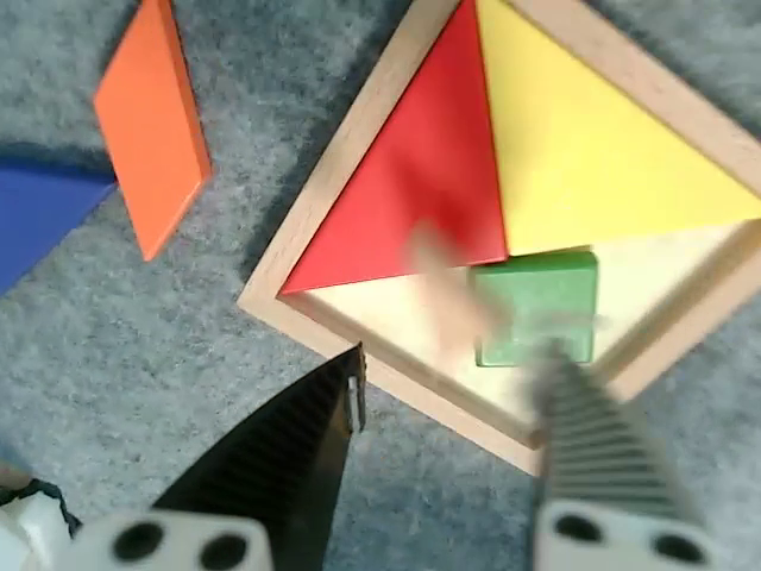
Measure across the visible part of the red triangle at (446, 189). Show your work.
Actual size ≈ 4.3 cm
Edge pixels: (373, 143), (502, 224)
Apparent size = √((502 − 373)² + (224 − 143)²) = 152 px
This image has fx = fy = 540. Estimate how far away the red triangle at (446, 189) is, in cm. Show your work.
Distance = focal length × actual size ÷ apparent size = 540 × 4.3 ÷ 152 = 15.3 cm
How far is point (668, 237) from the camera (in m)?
0.158
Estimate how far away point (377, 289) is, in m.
0.173
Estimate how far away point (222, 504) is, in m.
0.084
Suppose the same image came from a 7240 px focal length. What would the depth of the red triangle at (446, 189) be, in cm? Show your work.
Distance = focal length × actual size ÷ apparent size = 7240 × 4.3 ÷ 152 = 204.8 cm
